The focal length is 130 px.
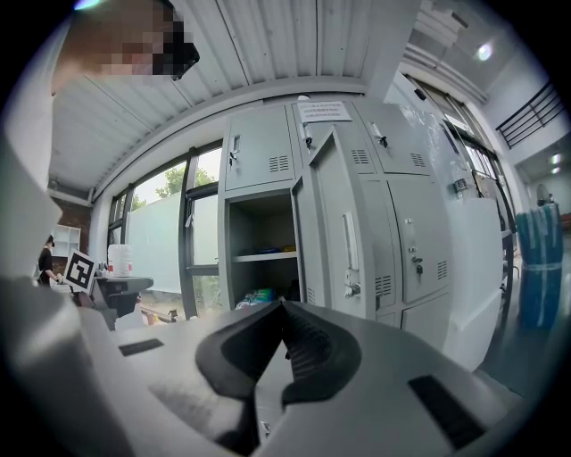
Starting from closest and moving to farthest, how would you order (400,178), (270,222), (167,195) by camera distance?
(400,178), (270,222), (167,195)

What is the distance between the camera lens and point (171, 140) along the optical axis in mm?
1160

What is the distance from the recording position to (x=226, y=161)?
1.581ft

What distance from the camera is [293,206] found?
42.2cm

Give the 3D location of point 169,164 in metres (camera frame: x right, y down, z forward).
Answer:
(-1.622, -0.932, 1.437)

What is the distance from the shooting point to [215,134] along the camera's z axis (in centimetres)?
129.9

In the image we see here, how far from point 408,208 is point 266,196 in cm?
50.1

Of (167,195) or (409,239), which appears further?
(167,195)

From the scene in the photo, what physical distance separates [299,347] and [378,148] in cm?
62.9

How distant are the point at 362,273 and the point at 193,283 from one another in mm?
1576

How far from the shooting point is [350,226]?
0.194 m

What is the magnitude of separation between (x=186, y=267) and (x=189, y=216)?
532mm

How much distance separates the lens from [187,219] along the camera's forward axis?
1251 millimetres

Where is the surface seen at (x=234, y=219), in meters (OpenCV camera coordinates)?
(-0.196, -0.045, 0.496)

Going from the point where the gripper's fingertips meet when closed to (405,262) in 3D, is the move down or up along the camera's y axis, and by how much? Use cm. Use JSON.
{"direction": "down", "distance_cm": 4.9}

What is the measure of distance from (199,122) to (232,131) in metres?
1.234

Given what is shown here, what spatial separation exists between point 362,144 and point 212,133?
1651 mm

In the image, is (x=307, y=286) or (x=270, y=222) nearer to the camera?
(x=307, y=286)

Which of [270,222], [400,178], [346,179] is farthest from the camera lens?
[270,222]

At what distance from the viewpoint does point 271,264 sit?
80.5 centimetres

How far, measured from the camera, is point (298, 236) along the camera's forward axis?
402 millimetres

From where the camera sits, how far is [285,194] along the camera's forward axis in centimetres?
45.6

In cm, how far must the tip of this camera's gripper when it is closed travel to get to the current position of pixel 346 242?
14.7

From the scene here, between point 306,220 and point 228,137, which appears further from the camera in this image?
point 228,137

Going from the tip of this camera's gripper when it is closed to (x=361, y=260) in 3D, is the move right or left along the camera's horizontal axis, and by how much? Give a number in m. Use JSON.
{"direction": "right", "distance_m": 0.107}

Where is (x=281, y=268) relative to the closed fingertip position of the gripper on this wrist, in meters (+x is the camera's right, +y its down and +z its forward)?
(-0.018, 0.172, 0.689)

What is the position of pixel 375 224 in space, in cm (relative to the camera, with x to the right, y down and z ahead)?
(28.2, -2.1, 37.9)
